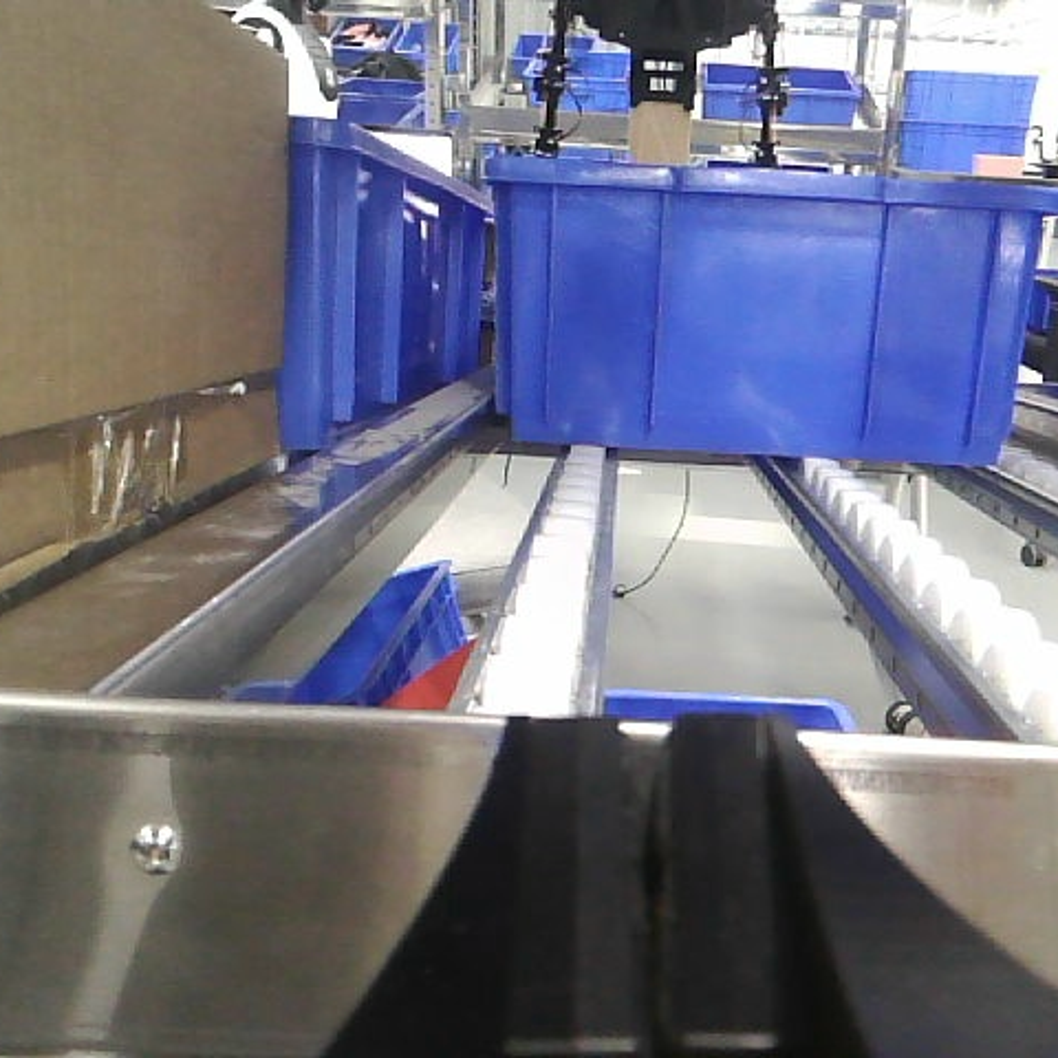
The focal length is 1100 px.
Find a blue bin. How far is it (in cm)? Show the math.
Pixel: (761, 309)
Opposite edges: (499, 292), (1023, 322)
Span in the image = √((1023 − 499)² + (322 − 292)²) = 525 px
Physical span ≈ 32.5 cm
Distance = focal length × physical span ÷ span in the image = 1100 × 32.5 ÷ 525 = 68.1 cm
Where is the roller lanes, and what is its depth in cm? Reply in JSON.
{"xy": [946, 607], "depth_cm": 39.5}
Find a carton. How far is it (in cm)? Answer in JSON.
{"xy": [89, 263], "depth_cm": 34.0}
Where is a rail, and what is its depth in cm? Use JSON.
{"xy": [219, 882], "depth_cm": 20.6}
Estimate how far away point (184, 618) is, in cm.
30.1
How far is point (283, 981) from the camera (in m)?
0.20
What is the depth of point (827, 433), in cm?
69.4
